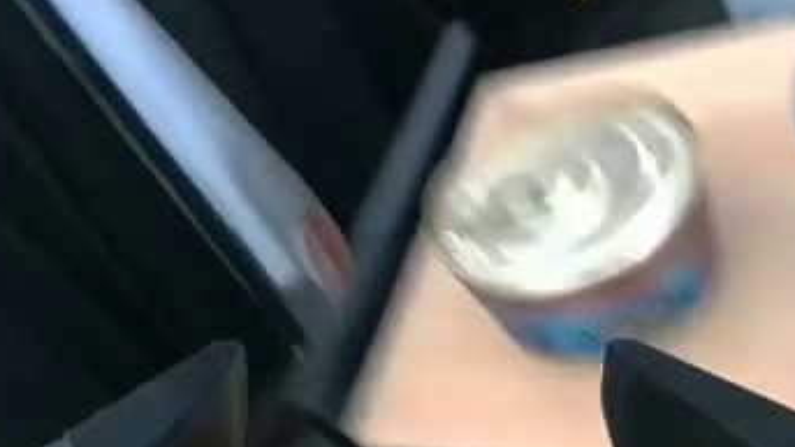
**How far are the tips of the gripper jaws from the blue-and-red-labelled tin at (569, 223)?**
132mm in a straight line.

